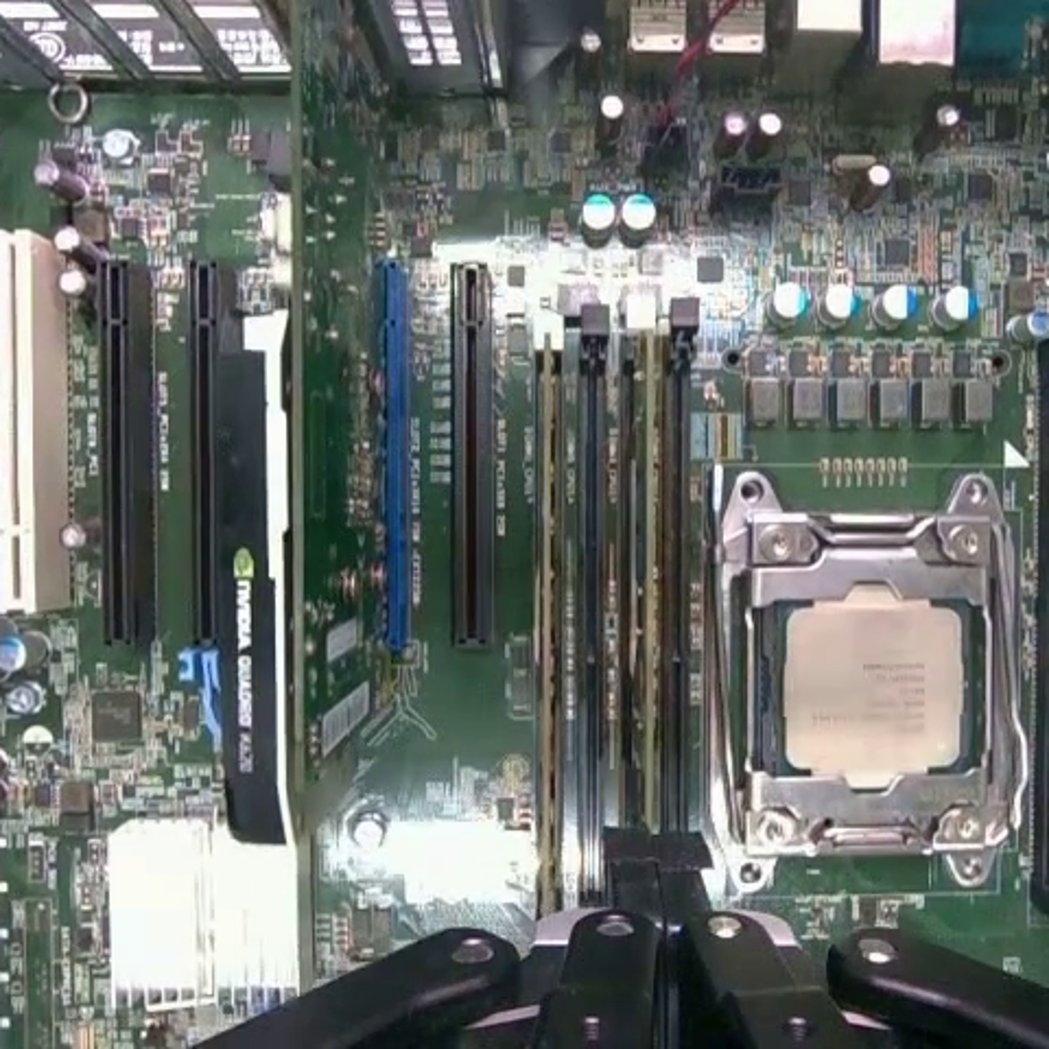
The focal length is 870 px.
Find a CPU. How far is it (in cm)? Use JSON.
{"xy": [875, 689], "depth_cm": 20.6}
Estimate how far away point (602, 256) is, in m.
0.209
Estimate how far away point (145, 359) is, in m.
0.204
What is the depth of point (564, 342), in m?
0.207
